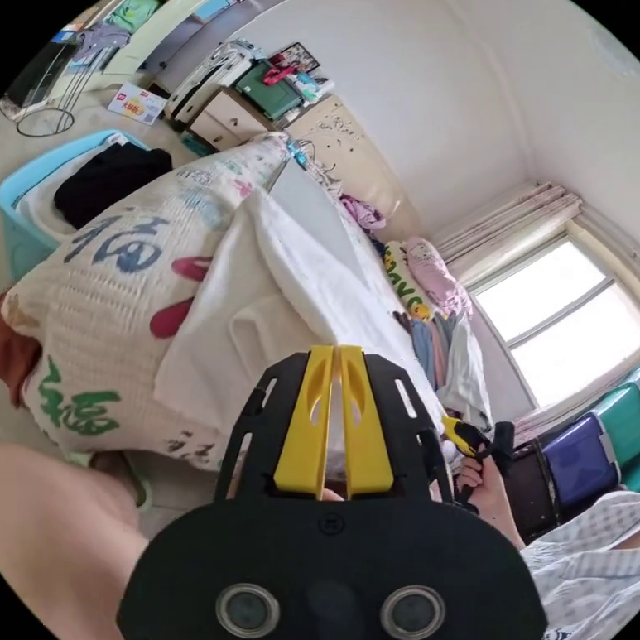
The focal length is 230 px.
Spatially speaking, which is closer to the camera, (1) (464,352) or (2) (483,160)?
(1) (464,352)

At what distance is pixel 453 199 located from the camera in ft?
7.427

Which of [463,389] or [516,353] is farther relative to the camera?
[516,353]

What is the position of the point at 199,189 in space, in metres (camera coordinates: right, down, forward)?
(-0.183, -0.200, 0.299)

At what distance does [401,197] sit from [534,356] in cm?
205.5

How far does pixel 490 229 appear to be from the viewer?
1.951 m

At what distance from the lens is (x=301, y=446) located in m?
0.068

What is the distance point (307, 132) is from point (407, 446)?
2238mm

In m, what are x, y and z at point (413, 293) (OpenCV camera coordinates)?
(0.668, -0.198, 1.580)

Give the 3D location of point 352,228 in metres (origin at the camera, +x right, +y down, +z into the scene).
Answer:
(0.216, -0.636, 1.547)

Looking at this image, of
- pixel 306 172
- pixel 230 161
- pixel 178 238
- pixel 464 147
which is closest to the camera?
pixel 178 238

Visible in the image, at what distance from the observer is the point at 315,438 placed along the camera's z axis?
7.1 centimetres

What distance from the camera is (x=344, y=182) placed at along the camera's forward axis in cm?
201.1

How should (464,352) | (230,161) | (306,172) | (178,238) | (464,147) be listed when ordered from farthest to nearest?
1. (464,147)
2. (306,172)
3. (464,352)
4. (230,161)
5. (178,238)

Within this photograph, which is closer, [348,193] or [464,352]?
[464,352]

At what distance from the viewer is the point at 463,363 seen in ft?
2.008

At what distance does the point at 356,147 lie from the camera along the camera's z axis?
1.814 metres

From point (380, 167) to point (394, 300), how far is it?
1.587 metres

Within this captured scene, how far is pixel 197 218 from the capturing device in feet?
0.825

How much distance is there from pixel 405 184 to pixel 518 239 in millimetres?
1305

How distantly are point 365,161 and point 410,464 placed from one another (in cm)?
247.3

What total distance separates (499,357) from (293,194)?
1.857m

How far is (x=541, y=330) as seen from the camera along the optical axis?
4.796 feet
